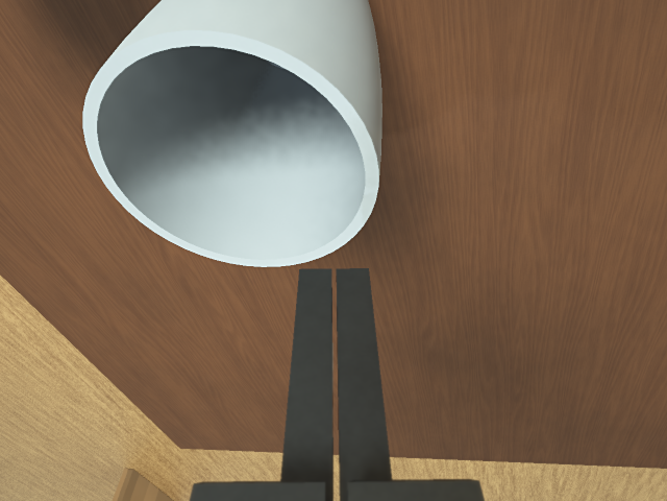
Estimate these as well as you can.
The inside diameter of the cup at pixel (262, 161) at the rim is 74 millimetres.
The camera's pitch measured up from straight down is 49°.
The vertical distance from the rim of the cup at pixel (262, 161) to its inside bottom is 97 millimetres.
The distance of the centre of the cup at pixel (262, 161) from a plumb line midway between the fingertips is 33 millimetres.
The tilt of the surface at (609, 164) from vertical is 90°.
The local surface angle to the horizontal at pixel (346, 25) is 85°.
